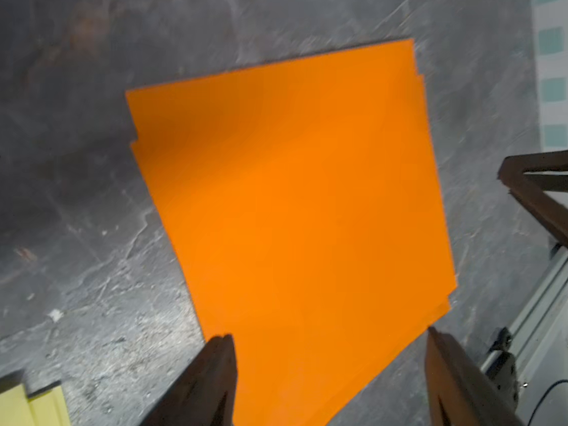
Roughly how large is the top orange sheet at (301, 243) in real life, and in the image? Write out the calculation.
Real size ≈ 20.9 cm
Edges: (267, 65), (334, 413)
Apparent size = √((334 − 267)² + (413 − 65)²) = 354 px
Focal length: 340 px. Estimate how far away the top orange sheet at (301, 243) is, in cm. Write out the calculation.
Distance from the camera = focal length × real size ÷ apparent size = 340 × 20.9 ÷ 354 = 20.1 cm
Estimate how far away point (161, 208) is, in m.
0.151
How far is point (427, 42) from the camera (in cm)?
26.4
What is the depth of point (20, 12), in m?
0.119
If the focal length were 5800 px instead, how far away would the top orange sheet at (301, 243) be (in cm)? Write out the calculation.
Distance from the camera = focal length × real size ÷ apparent size = 5800 × 20.9 ÷ 354 = 342.4 cm
